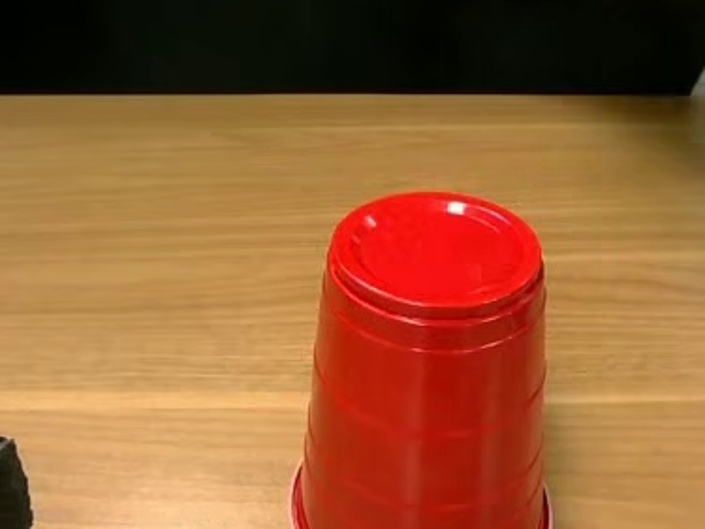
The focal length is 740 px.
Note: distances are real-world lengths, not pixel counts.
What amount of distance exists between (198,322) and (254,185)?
143mm

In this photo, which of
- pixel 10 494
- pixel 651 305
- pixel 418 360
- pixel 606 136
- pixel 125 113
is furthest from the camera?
pixel 125 113

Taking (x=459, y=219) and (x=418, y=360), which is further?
(x=459, y=219)

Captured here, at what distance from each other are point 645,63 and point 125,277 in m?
0.462

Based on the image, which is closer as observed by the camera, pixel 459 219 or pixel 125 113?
pixel 459 219

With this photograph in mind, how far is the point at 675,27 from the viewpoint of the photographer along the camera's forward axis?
59.1cm

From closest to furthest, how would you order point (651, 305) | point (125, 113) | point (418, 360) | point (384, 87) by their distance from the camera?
point (418, 360) < point (651, 305) < point (125, 113) < point (384, 87)

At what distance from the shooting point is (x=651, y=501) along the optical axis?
275 millimetres

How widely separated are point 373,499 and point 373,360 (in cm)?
4.9

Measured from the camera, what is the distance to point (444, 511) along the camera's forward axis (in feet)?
0.728

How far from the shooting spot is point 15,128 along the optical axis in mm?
558

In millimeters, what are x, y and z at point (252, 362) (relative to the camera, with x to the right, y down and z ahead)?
(-45, 44, 340)

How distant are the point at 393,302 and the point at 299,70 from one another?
18.82 inches

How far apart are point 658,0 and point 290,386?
46.0cm

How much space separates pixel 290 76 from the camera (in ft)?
2.099

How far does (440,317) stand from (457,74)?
472mm

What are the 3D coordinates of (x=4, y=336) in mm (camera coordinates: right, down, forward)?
(-167, 34, 357)

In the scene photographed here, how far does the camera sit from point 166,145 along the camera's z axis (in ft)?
1.744

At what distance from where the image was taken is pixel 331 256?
0.708ft

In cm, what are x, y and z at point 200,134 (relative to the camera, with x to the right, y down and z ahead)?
(-11.3, -9.7, 54.7)

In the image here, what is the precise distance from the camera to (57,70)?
65.6 centimetres

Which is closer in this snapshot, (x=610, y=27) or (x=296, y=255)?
(x=296, y=255)

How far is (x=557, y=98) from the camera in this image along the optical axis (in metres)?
0.603
